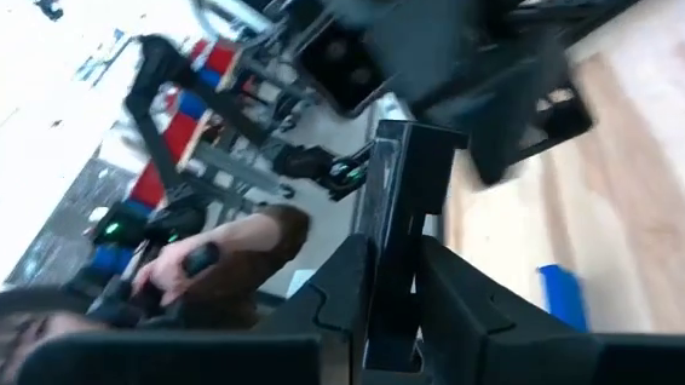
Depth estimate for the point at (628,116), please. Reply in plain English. That's 0.34 metres.
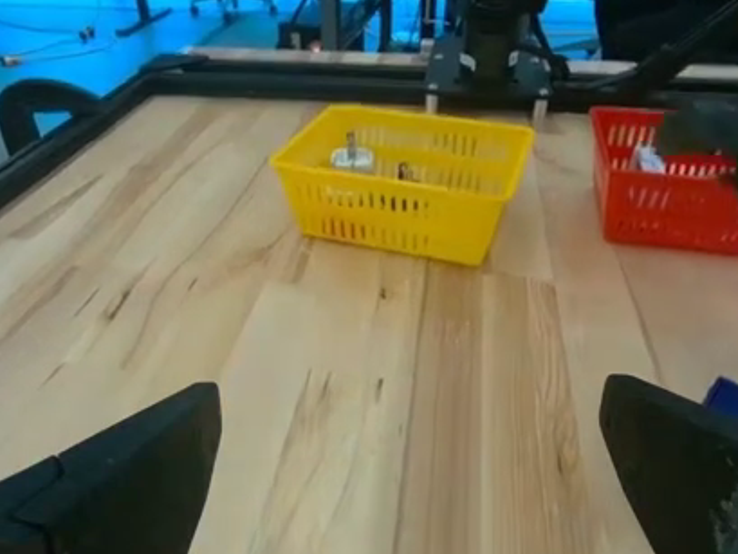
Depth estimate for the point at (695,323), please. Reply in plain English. That's 0.33 metres.
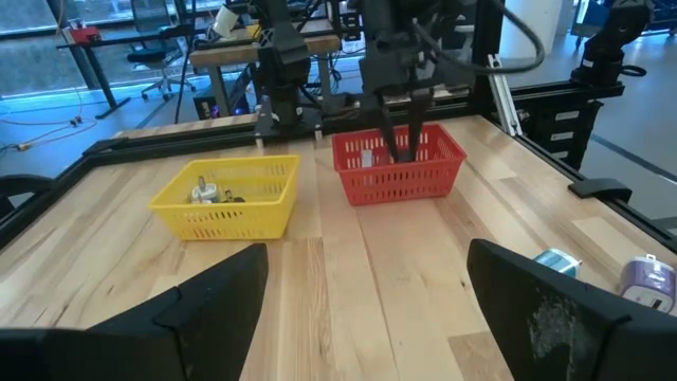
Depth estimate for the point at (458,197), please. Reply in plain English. That's 0.42 metres.
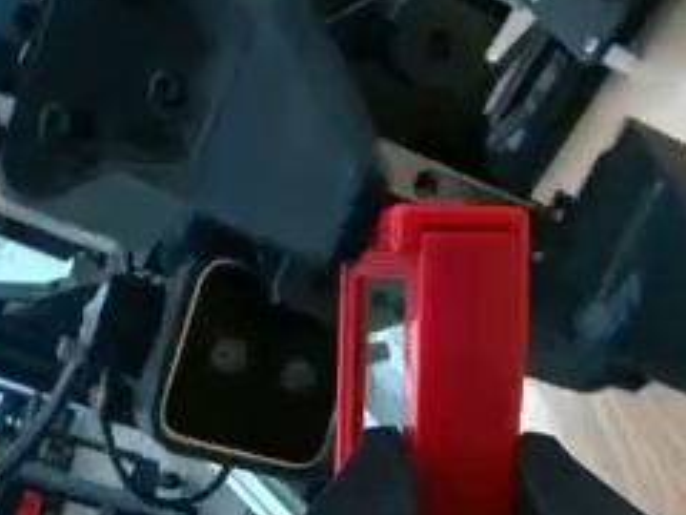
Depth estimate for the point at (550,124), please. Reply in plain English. That's 0.51 metres.
